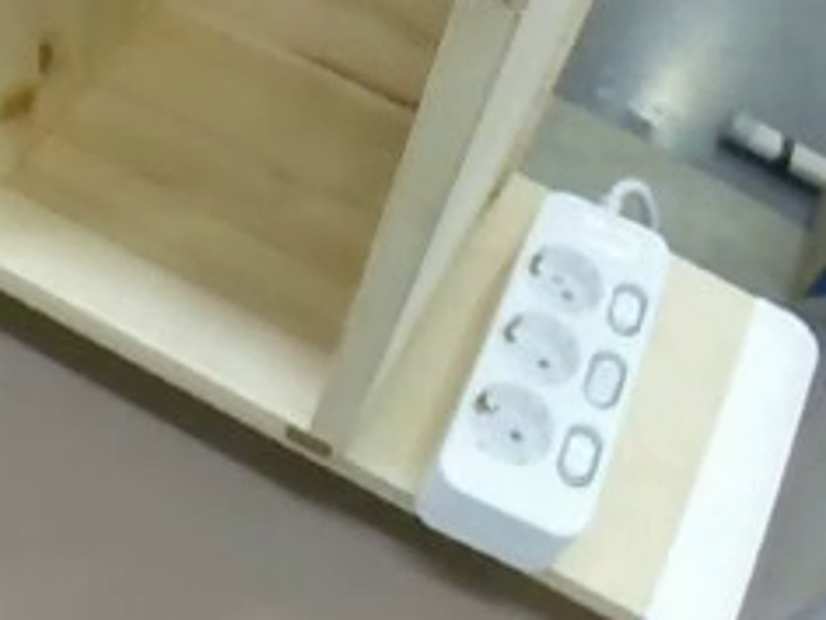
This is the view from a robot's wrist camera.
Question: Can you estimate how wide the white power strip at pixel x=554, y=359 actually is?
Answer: 0.068 m.

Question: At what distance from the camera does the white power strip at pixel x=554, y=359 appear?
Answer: 0.548 m.

